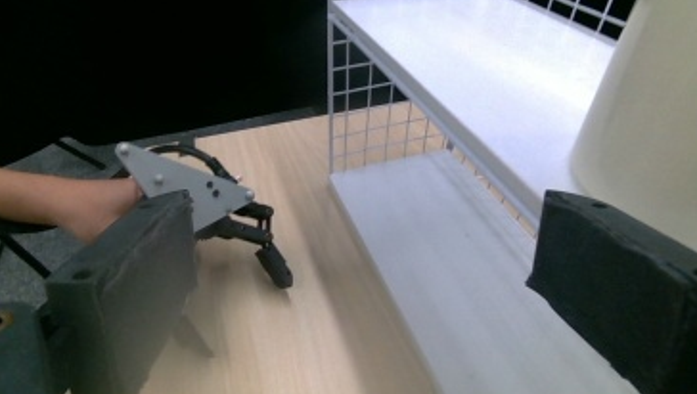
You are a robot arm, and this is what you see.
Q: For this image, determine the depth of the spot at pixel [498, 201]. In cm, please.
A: 44.6
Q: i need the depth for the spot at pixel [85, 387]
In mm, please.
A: 66
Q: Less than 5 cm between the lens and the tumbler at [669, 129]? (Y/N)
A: N
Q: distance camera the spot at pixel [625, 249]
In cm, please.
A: 7.5
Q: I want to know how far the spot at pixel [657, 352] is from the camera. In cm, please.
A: 7.0
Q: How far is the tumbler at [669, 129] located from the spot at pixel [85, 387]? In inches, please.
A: 6.3
